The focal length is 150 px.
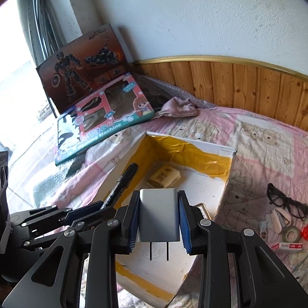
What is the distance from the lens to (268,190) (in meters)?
0.252

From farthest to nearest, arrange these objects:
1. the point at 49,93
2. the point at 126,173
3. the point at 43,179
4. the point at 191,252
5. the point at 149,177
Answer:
1. the point at 49,93
2. the point at 43,179
3. the point at 149,177
4. the point at 126,173
5. the point at 191,252

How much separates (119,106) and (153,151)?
11.95 inches

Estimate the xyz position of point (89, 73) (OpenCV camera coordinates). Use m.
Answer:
(-0.327, -0.407, 0.606)

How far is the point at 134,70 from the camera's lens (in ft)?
2.341

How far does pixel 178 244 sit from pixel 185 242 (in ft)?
0.809

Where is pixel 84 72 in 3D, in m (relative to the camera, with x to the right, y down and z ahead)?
(-0.353, -0.412, 0.595)

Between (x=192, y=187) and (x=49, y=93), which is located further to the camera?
(x=49, y=93)

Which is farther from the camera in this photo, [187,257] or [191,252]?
[187,257]

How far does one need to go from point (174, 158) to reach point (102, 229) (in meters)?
0.329

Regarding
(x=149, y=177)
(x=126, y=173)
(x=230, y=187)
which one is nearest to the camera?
(x=126, y=173)

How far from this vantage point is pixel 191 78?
55.7 centimetres

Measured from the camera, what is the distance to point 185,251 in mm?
254

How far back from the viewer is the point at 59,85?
57.8 cm

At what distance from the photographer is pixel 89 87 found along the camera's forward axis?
0.643 m

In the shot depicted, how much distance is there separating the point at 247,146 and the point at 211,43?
15.40 inches

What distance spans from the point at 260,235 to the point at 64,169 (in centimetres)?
68.1

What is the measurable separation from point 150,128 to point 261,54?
51.0 cm

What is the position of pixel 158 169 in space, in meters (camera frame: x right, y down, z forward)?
(0.011, 0.043, 0.418)

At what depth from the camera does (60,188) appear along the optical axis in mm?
459

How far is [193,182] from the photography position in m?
0.371

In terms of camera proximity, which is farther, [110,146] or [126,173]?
[110,146]

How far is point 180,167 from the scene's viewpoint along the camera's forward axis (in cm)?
40.5
